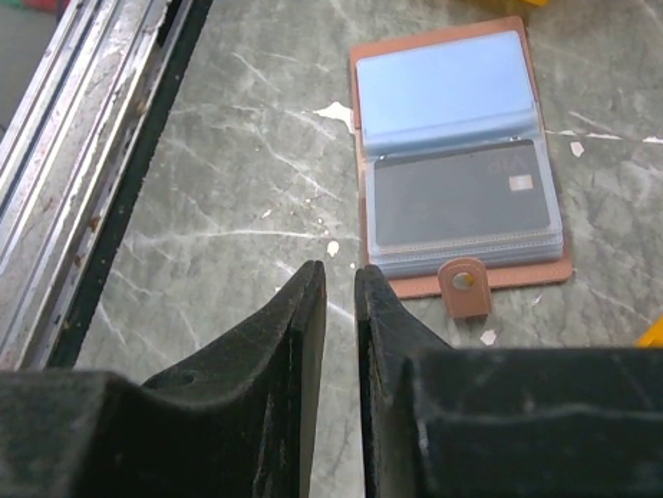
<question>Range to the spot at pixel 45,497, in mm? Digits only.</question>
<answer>31</answer>
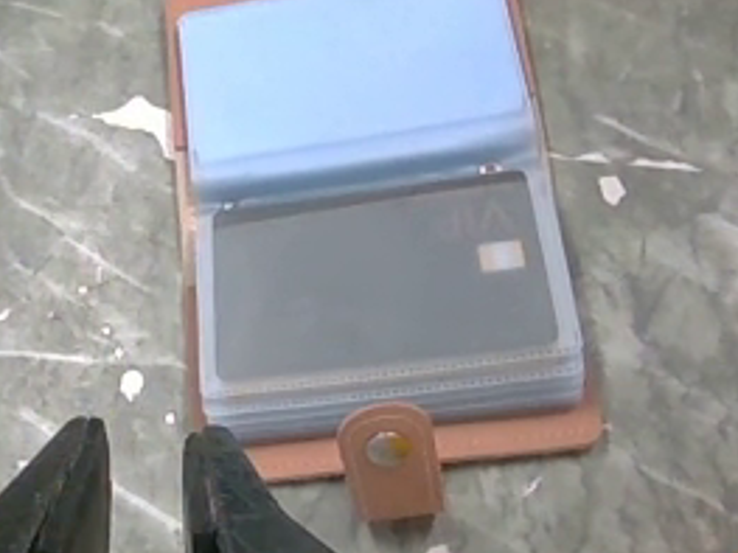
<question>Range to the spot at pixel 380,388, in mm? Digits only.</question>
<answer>278</answer>
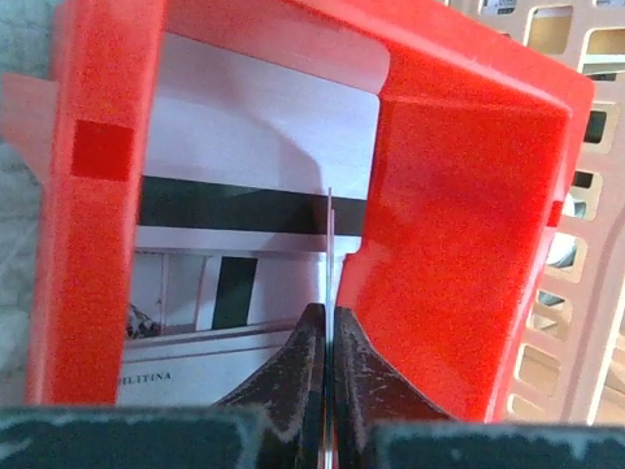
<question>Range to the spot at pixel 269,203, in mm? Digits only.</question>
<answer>158</answer>
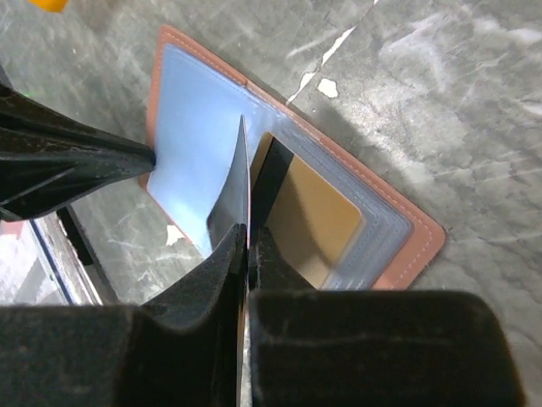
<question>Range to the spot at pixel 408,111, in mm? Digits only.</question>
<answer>136</answer>
